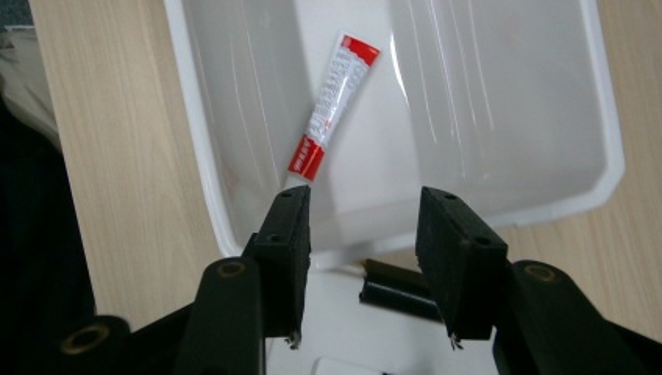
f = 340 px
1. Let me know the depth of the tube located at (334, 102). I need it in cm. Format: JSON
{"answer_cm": 26.5}
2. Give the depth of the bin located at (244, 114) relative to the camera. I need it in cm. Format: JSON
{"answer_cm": 26.7}
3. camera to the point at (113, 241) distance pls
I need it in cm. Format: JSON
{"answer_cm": 26.3}
